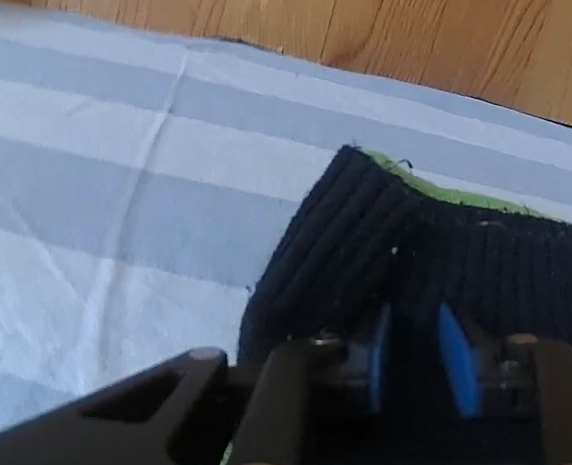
nearer the camera? the grey striped sheet located at column 36, row 152 or point column 96, row 362
Return JSON.
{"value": "point column 96, row 362"}

how much behind point column 119, row 368 is point column 9, row 228
Use centimetres. Return JSON.
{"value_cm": 3.8}

Estimate depth: point column 119, row 349. Use centimetres. Return JSON.
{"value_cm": 17.1}

How far off is point column 166, row 35 from whoever took this picture (centimetres)? Return JSON.
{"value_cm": 42.2}

Point column 242, row 211 or point column 152, row 307: which one is nearer the camera? Return JSON.
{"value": "point column 152, row 307"}

Give the 3D distance separating point column 119, row 368 and the grey striped sheet located at column 36, row 152. Use centimetres. Return JSON.
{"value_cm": 13.3}

Point column 9, row 228 and point column 96, row 362: distance (centimetres)? Return JSON.
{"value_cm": 7.6}

Find the real distance, not the image one, between point column 152, row 307 and point column 119, row 349. Use centimetres. Return JSON.
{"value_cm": 2.2}

